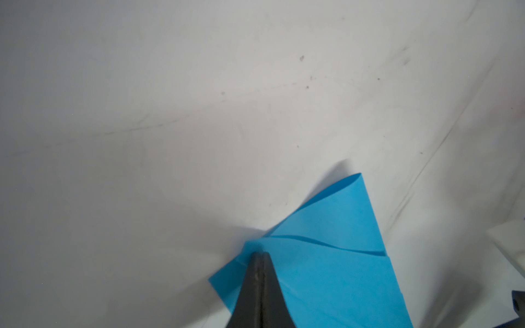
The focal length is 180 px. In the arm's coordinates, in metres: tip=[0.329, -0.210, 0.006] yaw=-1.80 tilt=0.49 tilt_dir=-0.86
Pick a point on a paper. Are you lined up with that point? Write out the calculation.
Paper: pixel (327, 270)
Going straight down, the gripper lands at: (257, 262)
Offset right in the picture ≈ 0.043 m
Offset up in the picture ≈ -0.013 m
Picture right, in the arm's axes = (cos(yaw), sin(yaw)) = (cos(-1.80), sin(-1.80)) = (-0.227, -0.974)
Picture up, in the arm's axes = (-sin(yaw), cos(yaw)) = (0.974, -0.227)
Move = offset right × picture right + offset up × picture up = 0.043 × (-0.227, -0.974) + (-0.013) × (0.974, -0.227) = (-0.022, -0.039) m
Target = tip + move = (0.329, -0.210) + (-0.022, -0.039) = (0.307, -0.249) m
Length of the move = √((-0.022)² + (-0.039)²) = 0.045 m
Lined up (within 0.02 m)? 0.045 ≥ 0.02, so no
